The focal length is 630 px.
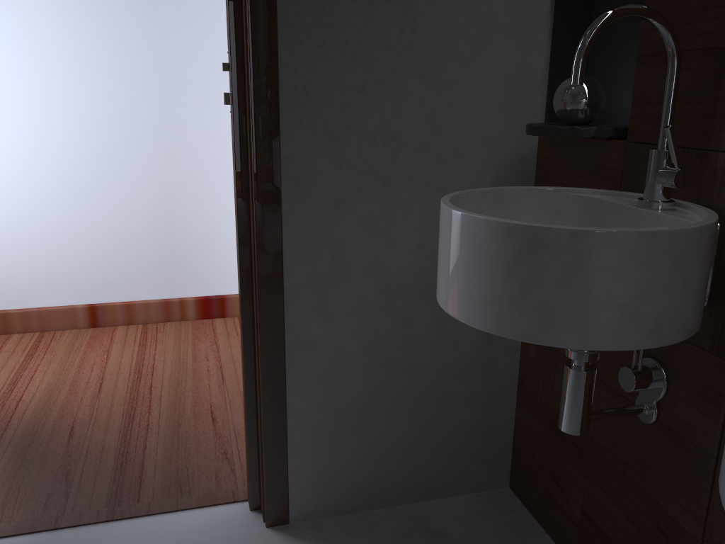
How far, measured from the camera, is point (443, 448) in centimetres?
163

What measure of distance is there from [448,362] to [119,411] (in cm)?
119

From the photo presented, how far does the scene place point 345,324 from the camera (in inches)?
57.7

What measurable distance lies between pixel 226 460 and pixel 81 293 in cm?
139

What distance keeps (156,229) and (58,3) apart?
98 cm

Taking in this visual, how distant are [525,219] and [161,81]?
6.61ft

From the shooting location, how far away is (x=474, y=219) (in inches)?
35.2

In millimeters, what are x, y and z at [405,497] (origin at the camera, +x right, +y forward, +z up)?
(112, 1640, -589)

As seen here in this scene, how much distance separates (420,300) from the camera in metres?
1.50

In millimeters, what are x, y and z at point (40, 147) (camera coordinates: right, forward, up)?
(-1347, 2623, 519)

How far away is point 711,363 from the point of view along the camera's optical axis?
1.01 meters

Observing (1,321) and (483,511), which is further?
(1,321)

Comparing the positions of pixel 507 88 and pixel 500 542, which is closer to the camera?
pixel 507 88

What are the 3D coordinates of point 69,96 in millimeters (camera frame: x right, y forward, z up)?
(-1213, 2602, 726)

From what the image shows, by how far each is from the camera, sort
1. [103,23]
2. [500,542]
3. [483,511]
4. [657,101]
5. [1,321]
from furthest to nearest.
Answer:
[1,321]
[103,23]
[483,511]
[500,542]
[657,101]

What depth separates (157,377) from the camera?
2364mm

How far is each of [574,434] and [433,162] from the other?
66 cm

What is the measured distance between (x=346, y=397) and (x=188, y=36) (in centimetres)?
187

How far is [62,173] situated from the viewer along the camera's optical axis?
2.67m

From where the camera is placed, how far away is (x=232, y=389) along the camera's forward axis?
227 cm

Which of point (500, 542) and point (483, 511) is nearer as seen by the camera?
point (500, 542)

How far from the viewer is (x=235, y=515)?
1.60 m

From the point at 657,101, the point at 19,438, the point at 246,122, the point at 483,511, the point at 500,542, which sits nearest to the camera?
the point at 657,101
